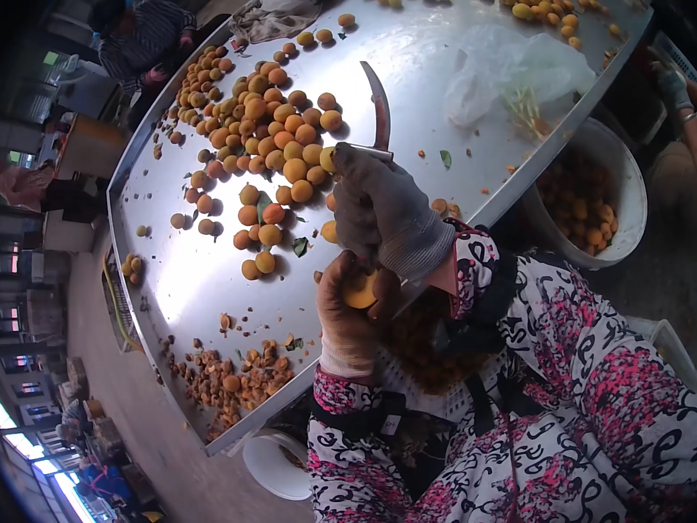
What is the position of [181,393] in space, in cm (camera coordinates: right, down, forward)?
(-44.9, 34.3, 54.2)

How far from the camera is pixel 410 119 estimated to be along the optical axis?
1.290 feet

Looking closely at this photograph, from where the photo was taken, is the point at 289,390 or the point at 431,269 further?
the point at 289,390

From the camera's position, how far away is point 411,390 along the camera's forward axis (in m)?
0.607

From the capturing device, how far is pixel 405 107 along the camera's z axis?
39.5 centimetres

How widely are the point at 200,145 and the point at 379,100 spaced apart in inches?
24.13

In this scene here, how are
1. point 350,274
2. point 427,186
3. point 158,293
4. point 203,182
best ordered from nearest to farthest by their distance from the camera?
point 350,274
point 427,186
point 203,182
point 158,293

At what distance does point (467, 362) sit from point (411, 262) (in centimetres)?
54.6

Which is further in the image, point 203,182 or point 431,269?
point 203,182

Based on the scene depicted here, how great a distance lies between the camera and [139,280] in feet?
2.094

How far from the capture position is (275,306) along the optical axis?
456mm

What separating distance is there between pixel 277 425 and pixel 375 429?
23.34 inches

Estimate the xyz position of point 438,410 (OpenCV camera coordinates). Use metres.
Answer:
(0.218, 0.367, 0.557)

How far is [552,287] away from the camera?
18.6cm

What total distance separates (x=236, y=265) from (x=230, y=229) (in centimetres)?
8.0

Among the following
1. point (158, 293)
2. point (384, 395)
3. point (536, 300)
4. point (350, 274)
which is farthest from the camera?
point (158, 293)

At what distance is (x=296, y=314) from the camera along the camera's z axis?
0.438m

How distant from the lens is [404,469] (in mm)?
299

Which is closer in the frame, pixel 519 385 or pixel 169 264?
pixel 519 385

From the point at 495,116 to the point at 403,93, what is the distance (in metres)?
0.163

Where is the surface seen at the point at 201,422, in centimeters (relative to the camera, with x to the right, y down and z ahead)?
(-37.5, 39.7, 50.6)

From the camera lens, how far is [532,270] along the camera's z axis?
0.635ft

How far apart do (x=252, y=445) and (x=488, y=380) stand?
71.4 centimetres
